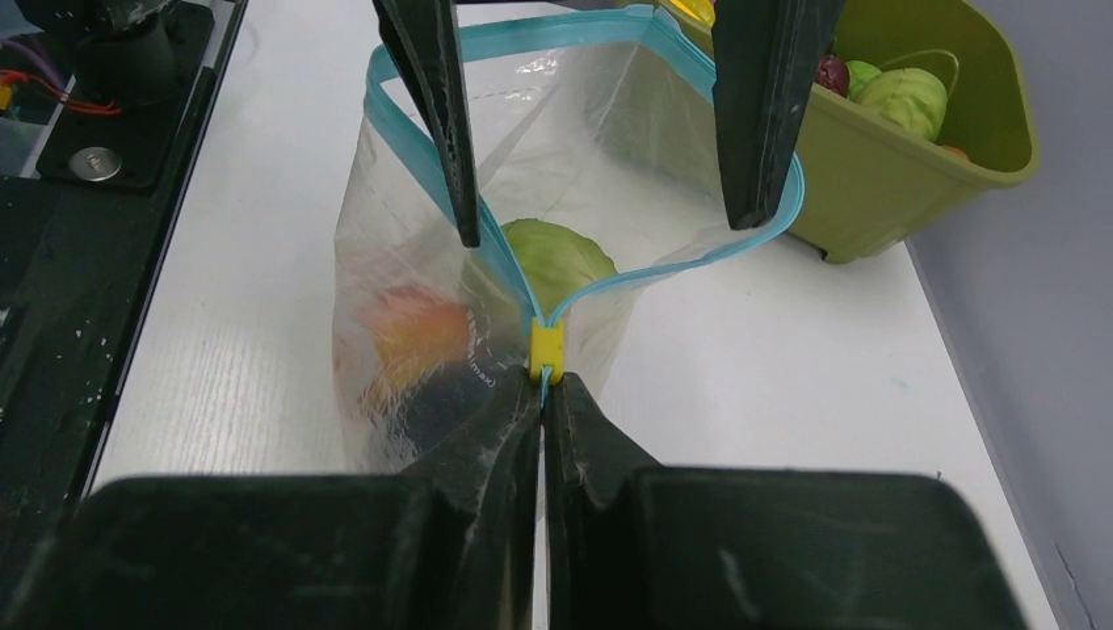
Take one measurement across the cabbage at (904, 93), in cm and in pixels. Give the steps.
Real size: about 7.1 cm
Opposite edges: (873, 78), (944, 114)
Size in the image = sqrt((944 - 873)^2 + (114 - 78)^2) = 80 px
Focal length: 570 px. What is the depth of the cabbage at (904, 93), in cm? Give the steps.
Depth = focal length * real size / size in the image = 570 * 7.1 / 80 = 50.6 cm
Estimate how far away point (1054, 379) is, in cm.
51.1
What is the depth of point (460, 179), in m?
0.14
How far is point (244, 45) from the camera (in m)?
0.49
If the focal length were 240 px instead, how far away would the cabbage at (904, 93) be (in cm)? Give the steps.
Depth = focal length * real size / size in the image = 240 * 7.1 / 80 = 21.3 cm
